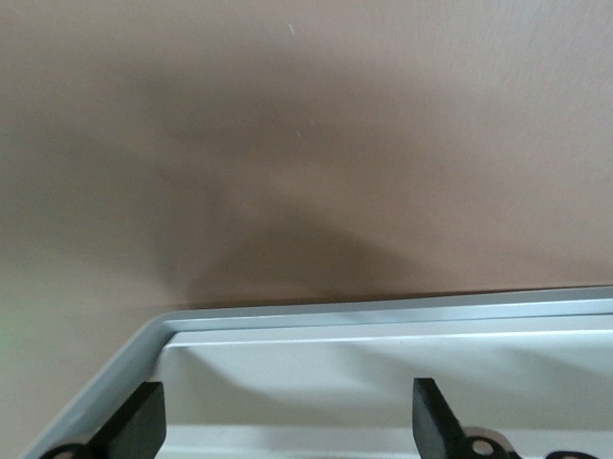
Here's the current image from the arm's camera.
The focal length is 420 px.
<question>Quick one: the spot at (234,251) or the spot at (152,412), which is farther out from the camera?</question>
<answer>The farther one is the spot at (234,251).</answer>
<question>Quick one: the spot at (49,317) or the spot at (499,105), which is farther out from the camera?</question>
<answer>The farther one is the spot at (49,317).</answer>
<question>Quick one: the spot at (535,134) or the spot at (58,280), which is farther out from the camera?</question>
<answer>The farther one is the spot at (58,280).</answer>
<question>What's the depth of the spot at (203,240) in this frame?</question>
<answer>I'd say 243 millimetres.</answer>
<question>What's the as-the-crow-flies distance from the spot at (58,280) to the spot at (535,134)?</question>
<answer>They're about 297 millimetres apart.</answer>
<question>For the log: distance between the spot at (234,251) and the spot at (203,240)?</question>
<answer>Roughly 19 millimetres in a straight line.</answer>
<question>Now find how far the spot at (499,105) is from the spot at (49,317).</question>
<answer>Around 318 millimetres, point to point.</answer>
